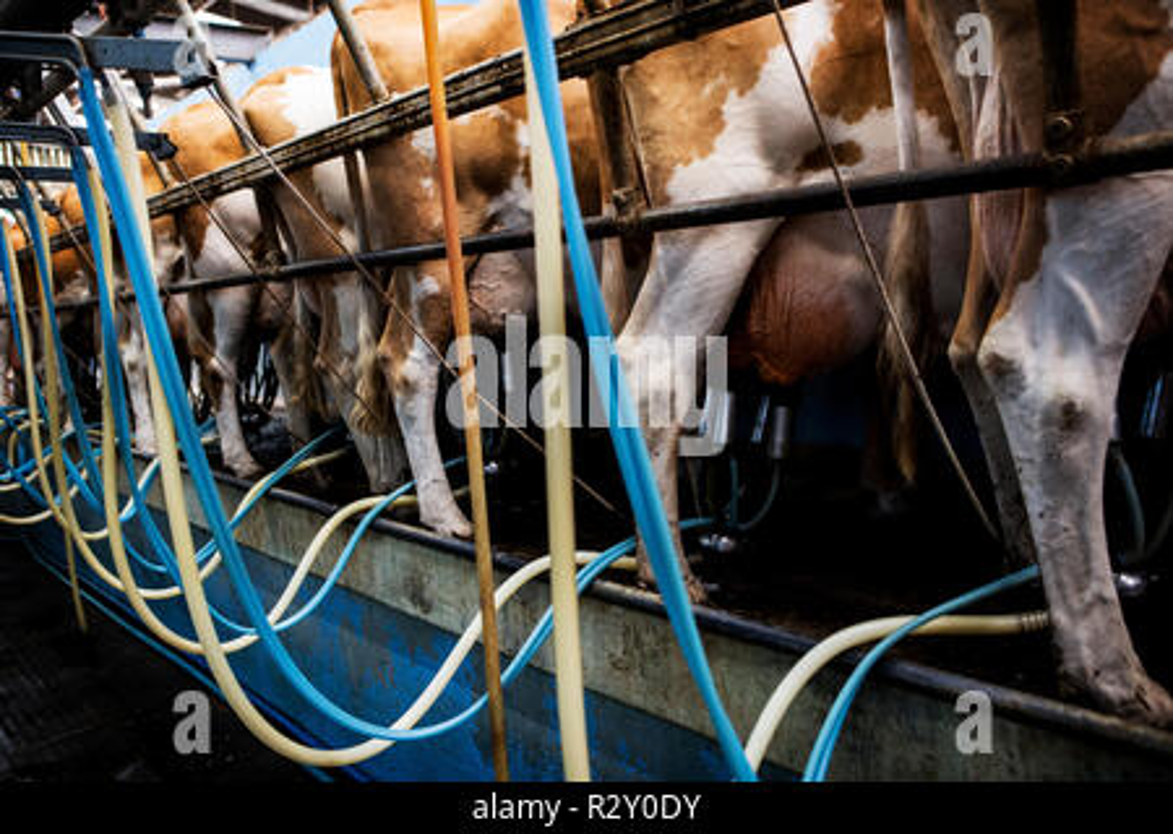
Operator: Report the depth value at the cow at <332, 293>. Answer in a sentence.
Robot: The cow at <332, 293> appears at a camera distance of 9.5 feet.
